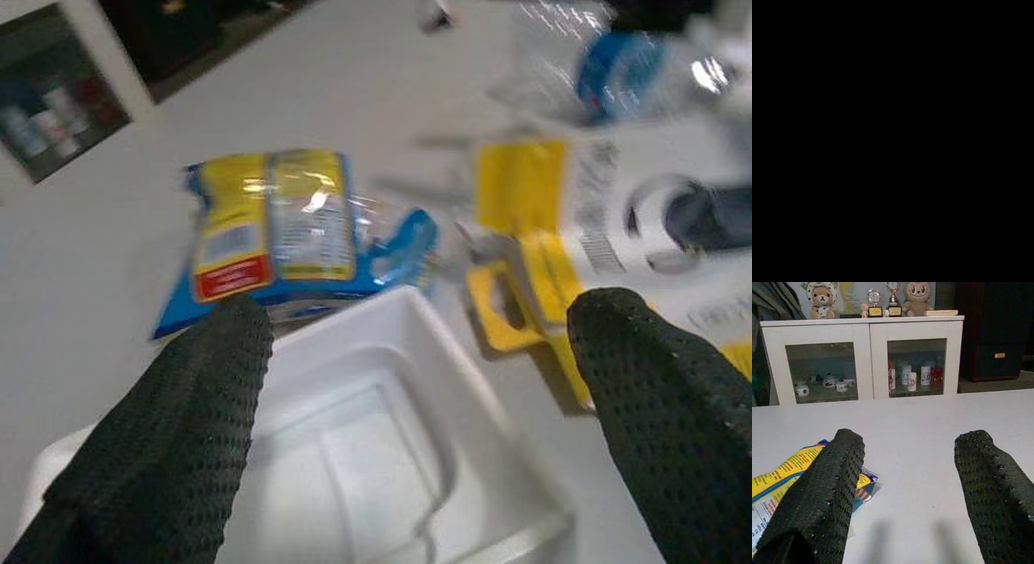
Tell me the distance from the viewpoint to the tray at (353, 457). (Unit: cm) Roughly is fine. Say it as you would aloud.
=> Seventeen centimetres.
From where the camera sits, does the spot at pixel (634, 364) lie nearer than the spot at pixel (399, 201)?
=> Yes.
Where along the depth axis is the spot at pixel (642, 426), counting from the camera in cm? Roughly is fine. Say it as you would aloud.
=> Seven centimetres.
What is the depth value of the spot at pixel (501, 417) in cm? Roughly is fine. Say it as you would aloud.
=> Fourteen centimetres.
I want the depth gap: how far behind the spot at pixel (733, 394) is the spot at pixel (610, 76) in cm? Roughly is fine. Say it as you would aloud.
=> Twenty-two centimetres.
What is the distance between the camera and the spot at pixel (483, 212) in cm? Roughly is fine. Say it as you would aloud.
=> Twenty centimetres.
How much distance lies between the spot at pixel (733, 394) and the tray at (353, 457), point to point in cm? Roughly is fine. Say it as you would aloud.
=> Thirteen centimetres.
